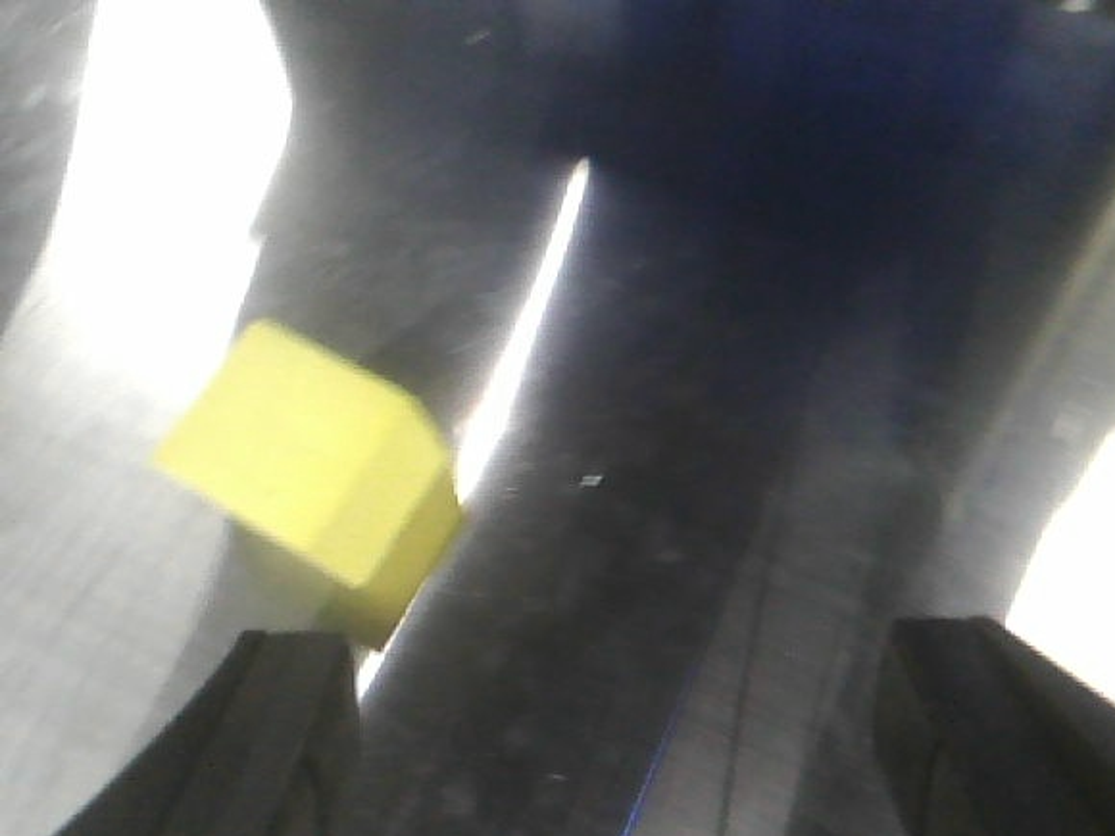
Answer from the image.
gripper aperture needed for the yellow foam block, in inches? A rough figure will do. Return JSON. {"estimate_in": 2}
How long is the yellow foam block in actual size, in inches? A rough figure will do. Return JSON. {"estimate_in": 4}
What's the camera depth reading for the yellow foam block, in inches? A rough figure will do. Return JSON. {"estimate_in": 11}
